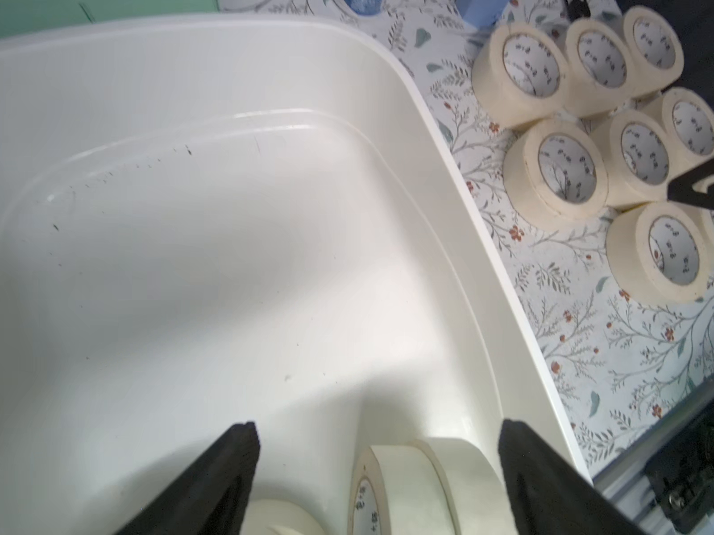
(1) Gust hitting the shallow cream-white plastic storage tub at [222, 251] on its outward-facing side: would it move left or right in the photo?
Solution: Right
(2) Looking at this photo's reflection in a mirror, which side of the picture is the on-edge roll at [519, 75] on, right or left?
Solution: Left
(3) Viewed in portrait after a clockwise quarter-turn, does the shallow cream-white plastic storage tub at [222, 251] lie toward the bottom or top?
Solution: Top
